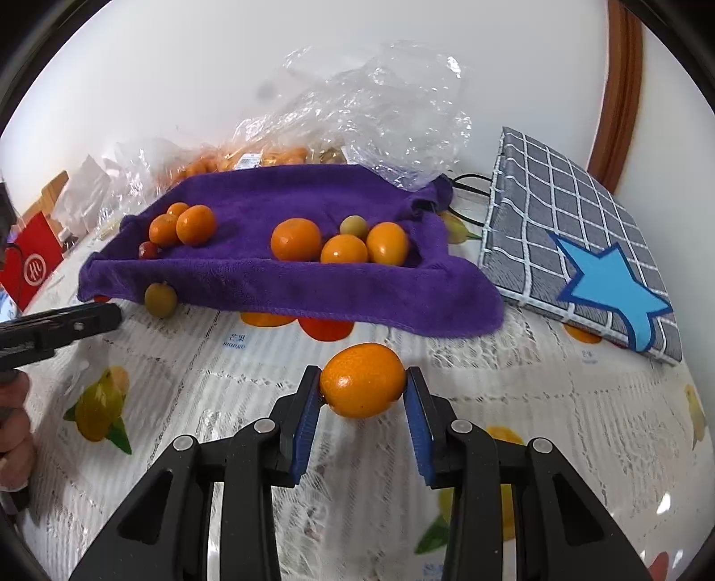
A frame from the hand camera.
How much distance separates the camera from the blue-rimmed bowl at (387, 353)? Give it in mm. I can't see the blue-rimmed bowl here.
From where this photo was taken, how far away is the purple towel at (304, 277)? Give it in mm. about 159 mm
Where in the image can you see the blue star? (581, 250)
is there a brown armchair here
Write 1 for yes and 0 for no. 0
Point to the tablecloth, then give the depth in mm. (536, 425), 121 mm
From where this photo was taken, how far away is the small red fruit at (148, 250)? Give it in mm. about 208 mm
